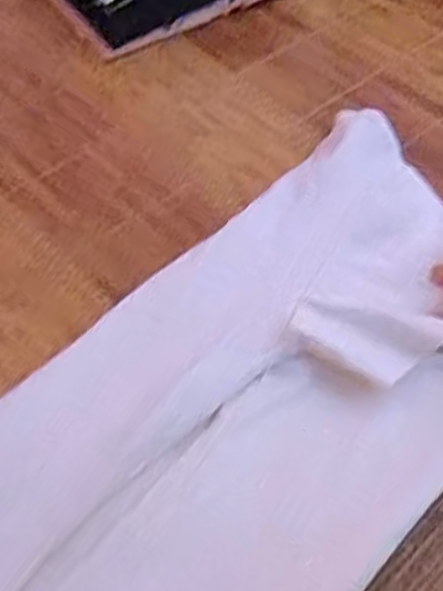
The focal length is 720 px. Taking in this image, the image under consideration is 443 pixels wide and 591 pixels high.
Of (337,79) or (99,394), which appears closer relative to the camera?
(99,394)

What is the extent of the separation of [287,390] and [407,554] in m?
0.10

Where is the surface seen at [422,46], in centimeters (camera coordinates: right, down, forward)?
(17.3, -21.4, 59.8)

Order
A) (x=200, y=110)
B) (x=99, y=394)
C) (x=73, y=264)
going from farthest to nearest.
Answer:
(x=200, y=110), (x=73, y=264), (x=99, y=394)

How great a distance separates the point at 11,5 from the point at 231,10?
188mm

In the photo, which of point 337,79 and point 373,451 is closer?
point 373,451

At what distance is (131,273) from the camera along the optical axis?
453 mm

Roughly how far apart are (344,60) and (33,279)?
0.31 metres

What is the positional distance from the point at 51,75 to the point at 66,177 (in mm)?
114

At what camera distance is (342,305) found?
0.41 metres

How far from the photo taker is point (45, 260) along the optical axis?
1.517 ft

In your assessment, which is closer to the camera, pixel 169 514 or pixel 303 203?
pixel 169 514

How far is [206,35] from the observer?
24.00 inches

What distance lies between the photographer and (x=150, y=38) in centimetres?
59.6

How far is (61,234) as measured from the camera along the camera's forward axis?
475 mm

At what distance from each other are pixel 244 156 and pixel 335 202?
9.2 centimetres

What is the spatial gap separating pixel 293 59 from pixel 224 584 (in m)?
0.41

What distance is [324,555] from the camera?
1.137ft

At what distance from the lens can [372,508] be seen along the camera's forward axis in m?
0.36

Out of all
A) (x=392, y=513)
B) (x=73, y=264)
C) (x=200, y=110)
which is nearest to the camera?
(x=392, y=513)

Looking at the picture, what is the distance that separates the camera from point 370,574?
1.124 feet

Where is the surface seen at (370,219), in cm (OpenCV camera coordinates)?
(9.5, -4.9, 45.4)

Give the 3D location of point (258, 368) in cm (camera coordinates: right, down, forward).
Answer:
(2.0, 3.9, 39.2)
